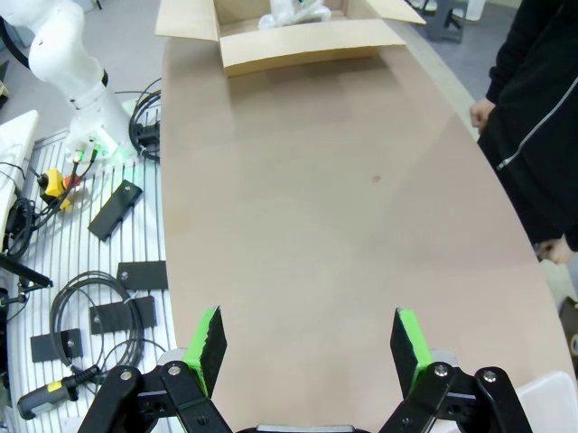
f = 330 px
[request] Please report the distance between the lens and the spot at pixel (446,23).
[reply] The spot at pixel (446,23) sits about 190.6cm away.
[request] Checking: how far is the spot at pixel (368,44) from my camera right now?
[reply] Its depth is about 51.9cm.
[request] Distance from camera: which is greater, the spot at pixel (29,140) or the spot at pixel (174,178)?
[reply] The spot at pixel (29,140) sits farther back.
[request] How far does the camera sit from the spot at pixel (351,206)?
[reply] Roughly 50.7cm.
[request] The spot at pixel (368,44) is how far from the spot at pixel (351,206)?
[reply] Around 29.9cm, point to point.
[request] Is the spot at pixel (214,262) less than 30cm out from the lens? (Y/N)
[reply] N.
